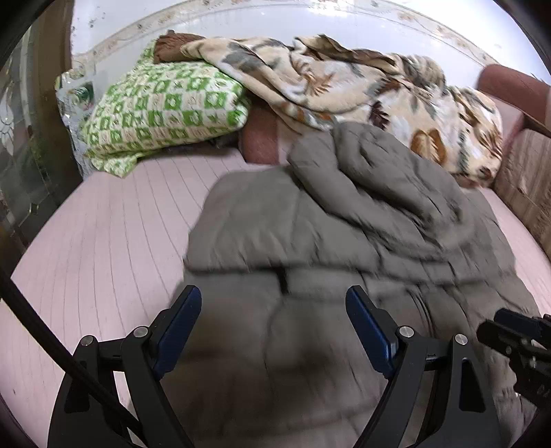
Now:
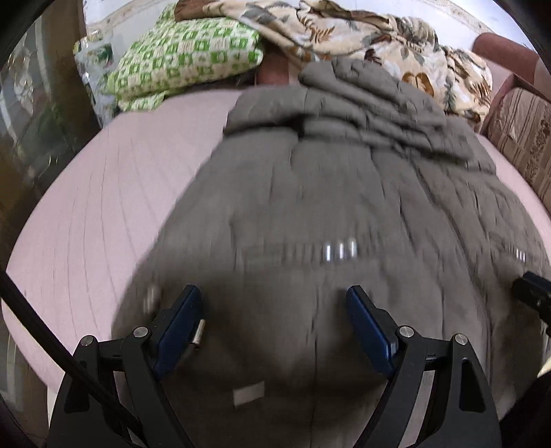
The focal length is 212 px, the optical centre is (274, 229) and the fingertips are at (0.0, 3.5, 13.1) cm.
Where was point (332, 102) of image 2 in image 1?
[332, 238]
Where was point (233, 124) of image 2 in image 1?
[194, 265]
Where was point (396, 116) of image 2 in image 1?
[418, 248]
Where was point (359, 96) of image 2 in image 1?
[370, 217]
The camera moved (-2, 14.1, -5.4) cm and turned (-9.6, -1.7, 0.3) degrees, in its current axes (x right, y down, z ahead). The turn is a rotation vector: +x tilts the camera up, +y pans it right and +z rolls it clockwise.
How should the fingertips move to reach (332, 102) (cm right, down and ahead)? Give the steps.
Same point in image 1: (332, 238)
Lens distortion: too large to triangulate
Depth by eye ≈ 23.0 cm
Right of the camera ≈ 7.4 cm
Down from the camera ≈ -16.4 cm
Offset = (right, down, depth) - fingertips = (7.4, -16.4, 23.0) - (0.0, 3.5, 13.1) = (7.4, -19.9, 9.9) cm
Would the fingertips close on that exact spot? no
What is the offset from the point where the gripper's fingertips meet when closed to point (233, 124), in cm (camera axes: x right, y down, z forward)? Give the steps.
Same point in image 1: (194, 265)
Lens distortion: too large to triangulate
Depth by eye ≈ 25.5 cm
Right of the camera ≈ -5.5 cm
Down from the camera ≈ -14.0 cm
Offset = (right, down, depth) - fingertips = (-5.5, -14.0, 25.5) - (0.0, 3.5, 13.1) = (-5.5, -17.5, 12.4) cm
Would the fingertips close on that exact spot? no
